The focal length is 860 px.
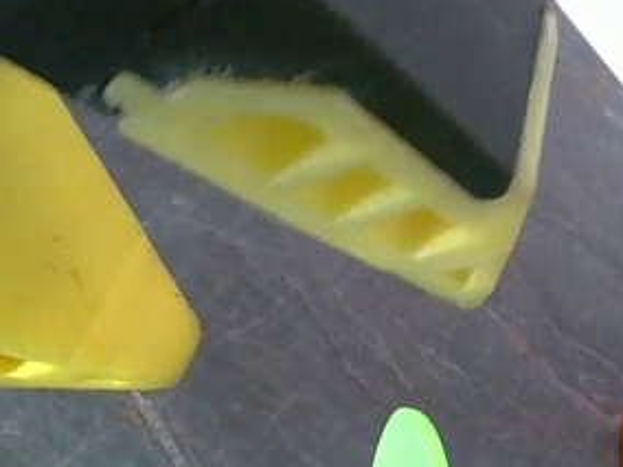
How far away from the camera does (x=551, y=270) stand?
497 millimetres

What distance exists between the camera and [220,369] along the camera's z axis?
0.359 meters

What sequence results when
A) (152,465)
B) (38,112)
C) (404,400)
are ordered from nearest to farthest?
1. (38,112)
2. (152,465)
3. (404,400)

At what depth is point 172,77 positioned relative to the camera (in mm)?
73

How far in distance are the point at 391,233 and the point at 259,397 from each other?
0.885 feet

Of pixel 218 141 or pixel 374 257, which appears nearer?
pixel 218 141

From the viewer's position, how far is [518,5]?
0.096 metres

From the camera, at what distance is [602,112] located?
0.644 m

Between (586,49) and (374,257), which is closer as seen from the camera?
(374,257)

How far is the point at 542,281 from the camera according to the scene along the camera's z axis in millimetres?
488

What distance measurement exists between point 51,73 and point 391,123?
2.8 centimetres

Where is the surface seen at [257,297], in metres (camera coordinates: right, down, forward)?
(-0.022, 0.028, 0.388)

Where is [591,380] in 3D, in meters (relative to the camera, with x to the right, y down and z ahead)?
(0.155, 0.082, 0.458)

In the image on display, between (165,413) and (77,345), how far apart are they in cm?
19.9

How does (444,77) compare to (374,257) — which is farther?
(374,257)

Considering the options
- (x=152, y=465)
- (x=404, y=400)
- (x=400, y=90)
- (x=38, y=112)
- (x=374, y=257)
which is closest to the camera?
(x=400, y=90)

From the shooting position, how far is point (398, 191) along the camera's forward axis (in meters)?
0.090

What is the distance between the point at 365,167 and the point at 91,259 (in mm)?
76

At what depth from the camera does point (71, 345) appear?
0.144 metres

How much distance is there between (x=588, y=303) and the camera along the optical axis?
0.496m

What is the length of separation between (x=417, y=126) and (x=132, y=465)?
269 mm

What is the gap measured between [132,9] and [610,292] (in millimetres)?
492

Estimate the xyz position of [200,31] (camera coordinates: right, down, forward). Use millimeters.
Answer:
(-8, -15, 68)
